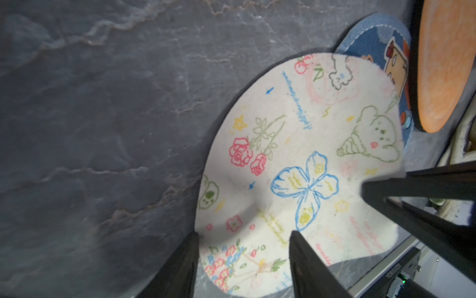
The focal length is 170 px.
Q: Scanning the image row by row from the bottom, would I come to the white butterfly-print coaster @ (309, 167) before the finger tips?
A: No.
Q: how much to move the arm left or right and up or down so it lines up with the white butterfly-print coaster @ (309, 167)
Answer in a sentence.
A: You point straight at the white butterfly-print coaster @ (309, 167) after moving 48 millimeters to the right and 24 millimeters up.
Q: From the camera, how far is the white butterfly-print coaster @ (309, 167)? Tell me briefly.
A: The depth of the white butterfly-print coaster @ (309, 167) is 114 millimeters.
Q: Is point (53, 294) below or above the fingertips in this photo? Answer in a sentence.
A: In the photo, point (53, 294) is below the fingertips.
